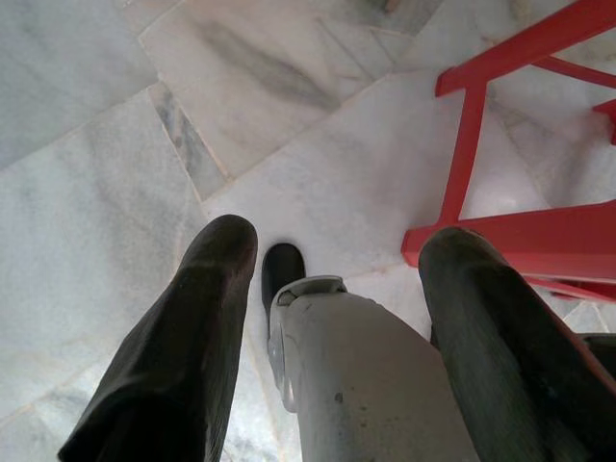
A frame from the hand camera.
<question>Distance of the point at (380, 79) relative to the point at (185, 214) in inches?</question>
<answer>15.9</answer>
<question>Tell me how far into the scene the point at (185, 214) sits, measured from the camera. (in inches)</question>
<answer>25.4</answer>
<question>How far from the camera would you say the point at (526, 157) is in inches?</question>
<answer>27.7</answer>
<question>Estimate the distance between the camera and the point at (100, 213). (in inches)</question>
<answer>25.0</answer>
